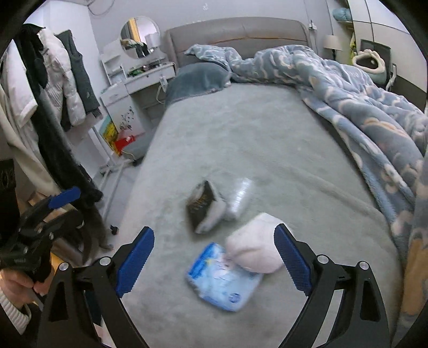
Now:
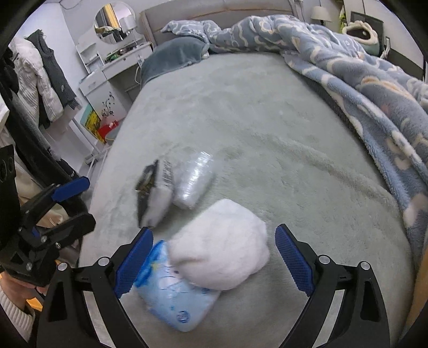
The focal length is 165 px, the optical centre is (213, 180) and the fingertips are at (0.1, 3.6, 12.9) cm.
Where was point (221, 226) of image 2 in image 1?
[267, 228]
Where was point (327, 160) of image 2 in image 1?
[334, 188]
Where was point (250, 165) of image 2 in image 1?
[277, 190]
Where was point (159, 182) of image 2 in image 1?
[218, 198]
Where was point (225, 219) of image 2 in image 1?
[269, 225]
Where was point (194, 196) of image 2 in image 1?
[240, 210]
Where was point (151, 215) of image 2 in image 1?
[207, 223]
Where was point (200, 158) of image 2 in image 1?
[244, 182]
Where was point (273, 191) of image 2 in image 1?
[294, 209]
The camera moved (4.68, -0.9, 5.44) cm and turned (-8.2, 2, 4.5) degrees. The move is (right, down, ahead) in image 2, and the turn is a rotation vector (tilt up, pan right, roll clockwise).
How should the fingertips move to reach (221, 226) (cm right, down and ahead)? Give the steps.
Match in image 1: (267, 228)
Lens distortion: too large to triangulate
Estimated depth ≈ 10.4 cm
Right of the camera = (x − centre x) × depth / focal length = (221 − 213) × 10.4 / 165 = 0.5 cm
Down from the camera = (y − centre y) × depth / focal length = (226 − 180) × 10.4 / 165 = 2.9 cm
From the fingertips = (right, down, depth) − fingertips = (0.5, 2.9, 10.4) − (0.1, 3.6, 12.9) = (0.4, -0.7, -2.5) cm
Is that point where the fingertips would close? maybe
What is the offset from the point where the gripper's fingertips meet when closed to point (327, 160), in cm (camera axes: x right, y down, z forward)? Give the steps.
Match in image 1: (334, 188)
Lens distortion: too large to triangulate
Estimated depth ≈ 15.5 cm
Right of the camera ≈ 13.1 cm
Down from the camera ≈ -2.3 cm
From the fingertips = (right, down, depth) − fingertips = (13.1, -2.3, 15.5) − (0.1, 3.6, 12.9) = (13.0, -5.9, 2.6) cm
Is that point where the fingertips would close? no
